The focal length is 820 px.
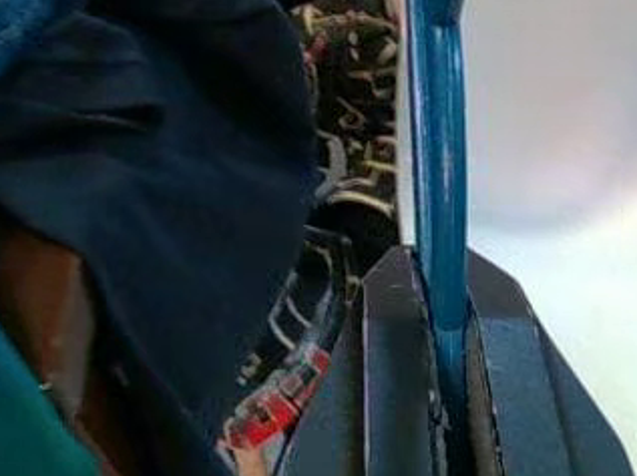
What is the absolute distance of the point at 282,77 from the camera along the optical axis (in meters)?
0.38

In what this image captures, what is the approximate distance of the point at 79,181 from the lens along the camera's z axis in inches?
11.58

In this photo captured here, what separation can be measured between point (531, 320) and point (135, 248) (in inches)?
9.42

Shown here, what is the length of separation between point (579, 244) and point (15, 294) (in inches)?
16.18

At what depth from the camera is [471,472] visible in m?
0.08

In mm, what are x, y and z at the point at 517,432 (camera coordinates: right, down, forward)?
(18, 17, 73)

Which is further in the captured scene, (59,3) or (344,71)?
(344,71)

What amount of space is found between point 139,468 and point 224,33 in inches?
7.31

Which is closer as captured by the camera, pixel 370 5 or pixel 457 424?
pixel 457 424

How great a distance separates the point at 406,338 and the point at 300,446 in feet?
0.05

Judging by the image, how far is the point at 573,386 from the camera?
0.257 feet

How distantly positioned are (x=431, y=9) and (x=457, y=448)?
4.7 cm

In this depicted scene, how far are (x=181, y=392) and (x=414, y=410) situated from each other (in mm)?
260

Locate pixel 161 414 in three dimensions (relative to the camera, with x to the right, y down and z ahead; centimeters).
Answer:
(-5.8, 6.5, 31.5)

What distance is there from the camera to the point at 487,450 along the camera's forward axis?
73 mm

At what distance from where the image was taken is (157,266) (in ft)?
1.03

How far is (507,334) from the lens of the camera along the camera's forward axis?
0.08 metres

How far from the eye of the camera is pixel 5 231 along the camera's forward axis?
11.05 inches

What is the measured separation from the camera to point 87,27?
322 millimetres

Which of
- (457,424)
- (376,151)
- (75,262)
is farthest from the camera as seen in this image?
(376,151)

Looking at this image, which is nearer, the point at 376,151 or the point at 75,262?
the point at 75,262

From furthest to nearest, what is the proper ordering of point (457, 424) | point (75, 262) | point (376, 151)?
point (376, 151) > point (75, 262) > point (457, 424)

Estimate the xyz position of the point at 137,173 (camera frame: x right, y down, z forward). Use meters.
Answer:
(-0.069, -0.025, 0.316)
